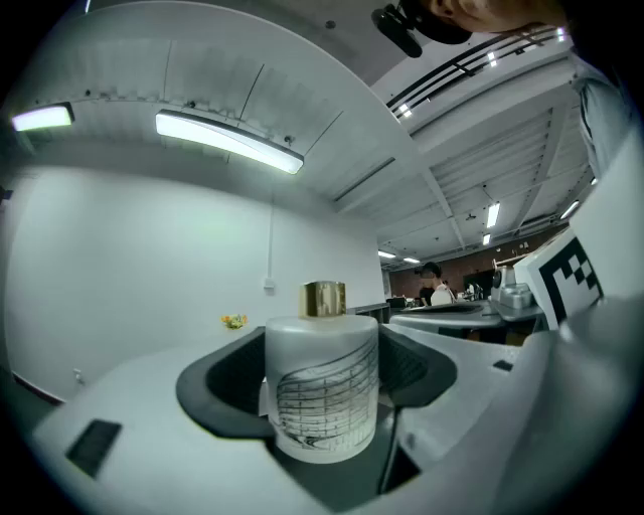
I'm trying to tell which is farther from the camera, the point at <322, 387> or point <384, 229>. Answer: point <384, 229>
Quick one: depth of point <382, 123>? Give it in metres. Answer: 0.89
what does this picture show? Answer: A wide-angle view of a frosted, gold-capped container held close to a gripper in a large indoor room with a white ceiling.
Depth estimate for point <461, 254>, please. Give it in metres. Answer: 4.20
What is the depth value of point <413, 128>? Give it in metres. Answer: 1.08
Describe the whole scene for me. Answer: A frosted container with a gold cap and a dark line pattern sits in front of the camera, near the dark gripper parts. Behind it is a plain pale wall under a white ceiling with strip lights. To the right the room opens out, with a person in the background and a black-and-white marker closer in.
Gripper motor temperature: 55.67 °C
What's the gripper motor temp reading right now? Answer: The gripper motor is at 55.67 °C.
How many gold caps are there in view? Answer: Just one
